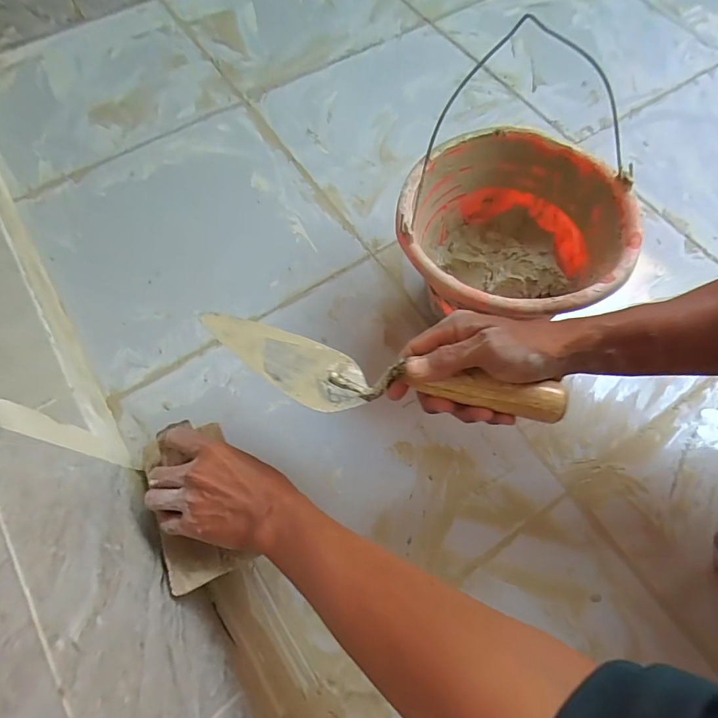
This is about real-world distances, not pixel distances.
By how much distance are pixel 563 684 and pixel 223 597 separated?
35.8 cm

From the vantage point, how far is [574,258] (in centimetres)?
50.4

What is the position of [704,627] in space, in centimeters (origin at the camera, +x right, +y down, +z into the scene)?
(34.8, 27.0, 39.4)

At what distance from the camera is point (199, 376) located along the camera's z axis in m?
0.547

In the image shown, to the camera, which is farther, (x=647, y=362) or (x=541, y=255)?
(x=541, y=255)

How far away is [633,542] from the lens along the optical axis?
16.95 inches

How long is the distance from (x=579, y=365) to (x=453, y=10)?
87.2 cm

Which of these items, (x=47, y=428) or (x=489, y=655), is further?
(x=47, y=428)

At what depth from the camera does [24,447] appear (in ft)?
1.086

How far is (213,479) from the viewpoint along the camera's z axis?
367mm

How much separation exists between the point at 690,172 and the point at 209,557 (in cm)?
83.7

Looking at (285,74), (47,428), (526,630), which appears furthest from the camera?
(285,74)

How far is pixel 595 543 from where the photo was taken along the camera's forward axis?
0.432 meters

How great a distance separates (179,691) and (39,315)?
0.450 metres

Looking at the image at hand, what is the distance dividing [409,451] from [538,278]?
0.259m

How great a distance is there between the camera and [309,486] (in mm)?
479

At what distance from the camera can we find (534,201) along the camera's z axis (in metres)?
0.523

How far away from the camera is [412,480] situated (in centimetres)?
47.5

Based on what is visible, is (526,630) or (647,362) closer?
(526,630)

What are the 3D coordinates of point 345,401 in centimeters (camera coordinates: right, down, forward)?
(-1.0, 3.7, 36.4)

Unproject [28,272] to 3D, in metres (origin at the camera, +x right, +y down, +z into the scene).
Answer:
(-0.422, -0.110, 0.582)

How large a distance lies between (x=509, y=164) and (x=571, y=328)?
0.266 m

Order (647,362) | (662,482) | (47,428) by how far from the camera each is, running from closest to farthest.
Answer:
1. (647,362)
2. (47,428)
3. (662,482)
